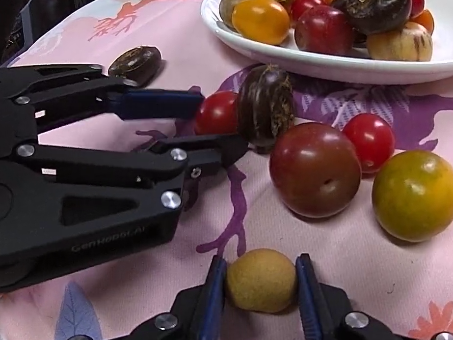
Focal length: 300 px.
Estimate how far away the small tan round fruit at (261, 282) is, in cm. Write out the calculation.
Actual size ≈ 2.5 cm
Endpoints: (261, 248), (261, 313)
Size in the image = 313 − 248 = 65 px
Depth = focal length × actual size ÷ size in the image = 300 × 2.5 ÷ 65 = 11.5 cm
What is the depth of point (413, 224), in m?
0.107
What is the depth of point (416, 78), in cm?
15.4
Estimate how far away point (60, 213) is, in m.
0.071
